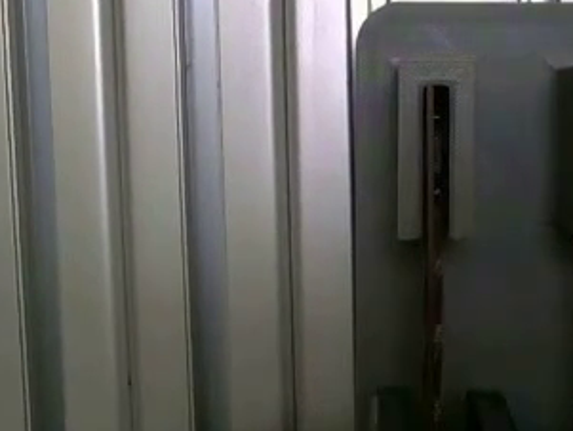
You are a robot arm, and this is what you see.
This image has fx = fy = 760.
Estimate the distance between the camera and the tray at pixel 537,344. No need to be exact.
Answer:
165 mm
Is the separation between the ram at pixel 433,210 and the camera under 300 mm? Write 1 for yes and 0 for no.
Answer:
1
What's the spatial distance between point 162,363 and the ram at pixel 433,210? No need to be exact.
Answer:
78 mm
